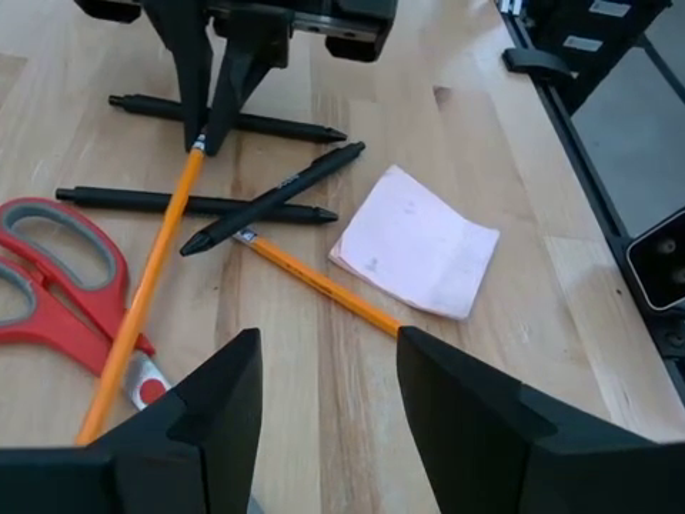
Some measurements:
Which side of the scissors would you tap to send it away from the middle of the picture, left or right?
right
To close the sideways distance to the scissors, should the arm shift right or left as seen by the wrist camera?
left
